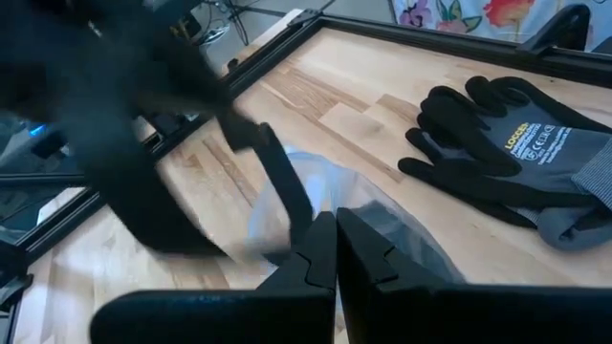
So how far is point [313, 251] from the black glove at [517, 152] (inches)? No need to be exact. Approximately 11 in.
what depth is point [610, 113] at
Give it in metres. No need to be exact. Roughly 0.28 m from the viewpoint.
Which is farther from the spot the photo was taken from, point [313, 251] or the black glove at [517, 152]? My answer is the black glove at [517, 152].
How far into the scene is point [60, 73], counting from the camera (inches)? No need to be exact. Around 4 in.
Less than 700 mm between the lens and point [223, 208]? yes
